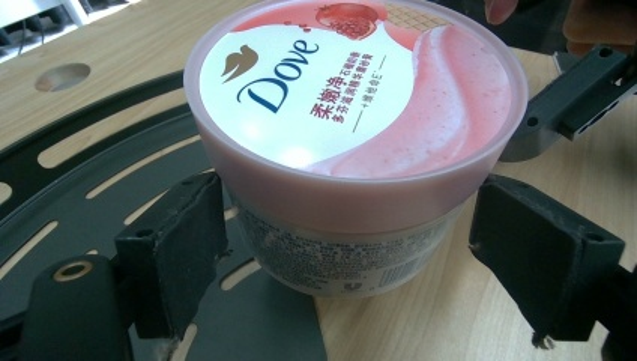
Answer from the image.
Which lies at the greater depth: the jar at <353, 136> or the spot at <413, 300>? the spot at <413, 300>
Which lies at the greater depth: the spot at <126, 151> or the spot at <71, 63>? the spot at <71, 63>
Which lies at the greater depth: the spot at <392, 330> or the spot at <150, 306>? the spot at <392, 330>
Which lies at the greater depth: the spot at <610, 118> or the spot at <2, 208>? the spot at <610, 118>
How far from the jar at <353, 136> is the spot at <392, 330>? 0.124 metres
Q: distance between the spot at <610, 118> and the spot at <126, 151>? 0.367 metres
